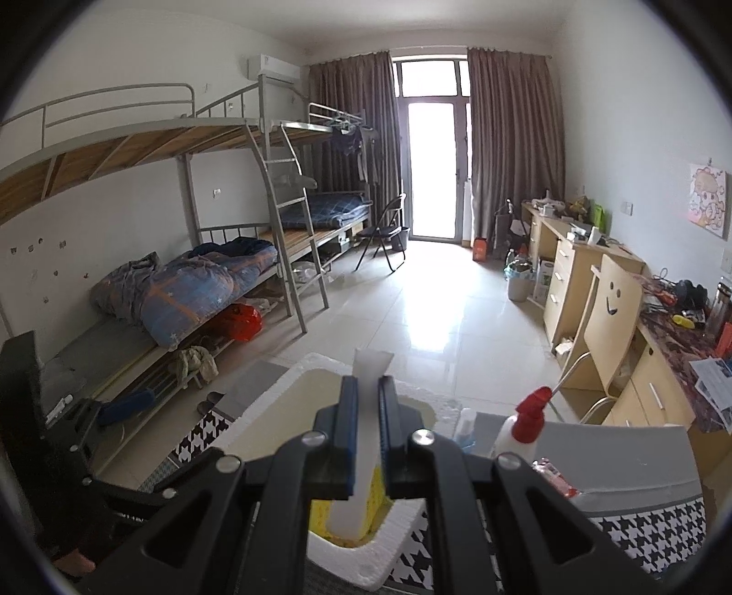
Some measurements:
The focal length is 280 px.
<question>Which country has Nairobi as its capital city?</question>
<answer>Nairobi is the capital city of Kenya.</answer>
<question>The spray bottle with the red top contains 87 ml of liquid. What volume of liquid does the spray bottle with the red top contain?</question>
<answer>87 ml</answer>
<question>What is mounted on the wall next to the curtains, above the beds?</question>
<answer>A white air conditioning unit is mounted on the wall there.</answer>
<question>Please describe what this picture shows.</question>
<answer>The picture shows a dormitory-style room with metal bunk beds on the left, desks on the right and a curtained glass door at the far end, with a black gripper holding a white strip in the foreground.</answer>
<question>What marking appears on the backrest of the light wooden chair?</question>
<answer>The backrest is marked with a simple smiling face.</answer>
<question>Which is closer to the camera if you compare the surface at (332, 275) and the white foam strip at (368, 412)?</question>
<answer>white foam strip at (368, 412)</answer>
